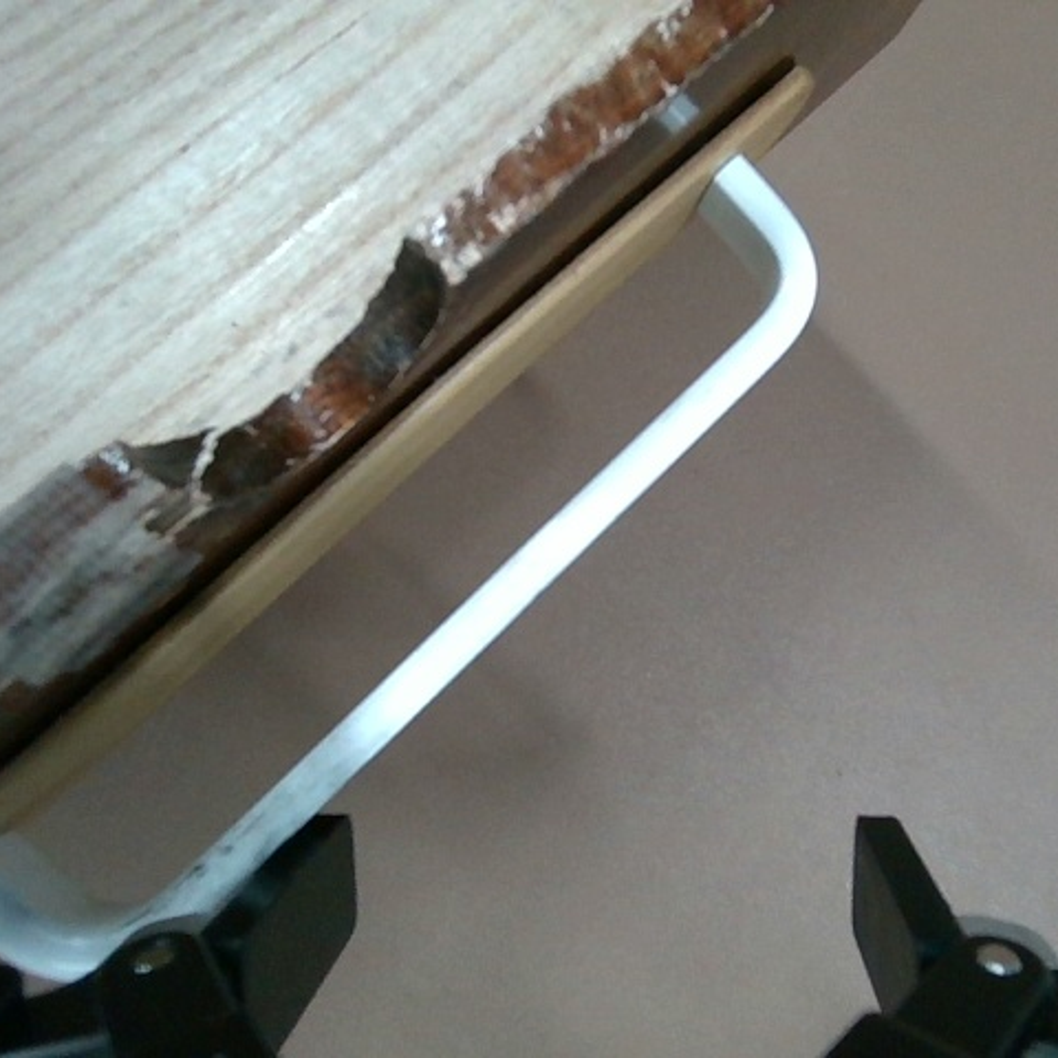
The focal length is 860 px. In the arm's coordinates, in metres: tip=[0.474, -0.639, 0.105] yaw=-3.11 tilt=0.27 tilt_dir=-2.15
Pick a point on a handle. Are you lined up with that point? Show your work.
Handle: at (5, 893)
Spot straight below the gripper: (571, 778)
Gap right in the image ≈ -0.091 m
Gap up in the image ≈ 0.006 m (measured in the arm's xy plane; from this camera angle, the point appears below the landing spot)
Image right, in the arm's axes = (cos(yaw), sin(yaw)) = (cos(-3.11), sin(-3.11)) = (-1.000, -0.032)
Image up, in the arm's axes = (-sin(yaw), cos(yaw)) = (0.032, -1.000)
Move = gap right × image right + gap up × image up = -0.091 × (-1.000, -0.032) + 0.006 × (0.032, -1.000) = (0.091, -0.003) m
New position = tip + move = (0.474, -0.639) + (0.091, -0.003) = (0.565, -0.642) m
Distance to move = √(0.091² + (-0.003)²) = 0.091 m
Lined up (within 0.02 m)? 0.091 ≥ 0.02, so no
